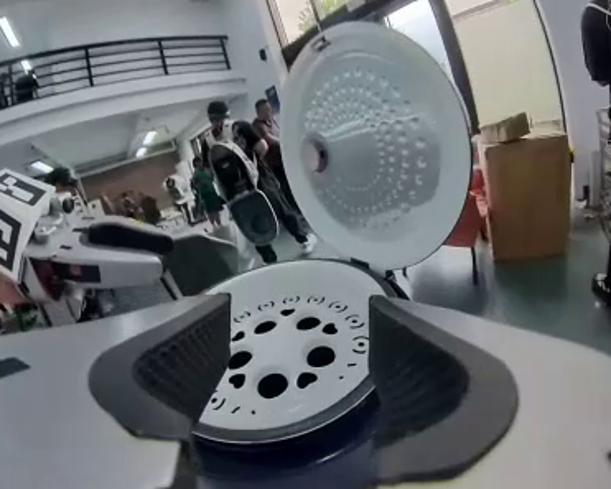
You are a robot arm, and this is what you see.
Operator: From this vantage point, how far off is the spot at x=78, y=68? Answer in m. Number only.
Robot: 2.2
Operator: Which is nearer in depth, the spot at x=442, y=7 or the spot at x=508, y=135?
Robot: spot at x=508, y=135
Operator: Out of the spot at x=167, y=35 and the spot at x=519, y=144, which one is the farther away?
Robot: spot at x=167, y=35
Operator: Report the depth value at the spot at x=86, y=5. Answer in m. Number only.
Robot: 1.9
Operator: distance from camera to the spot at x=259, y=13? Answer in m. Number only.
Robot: 2.8
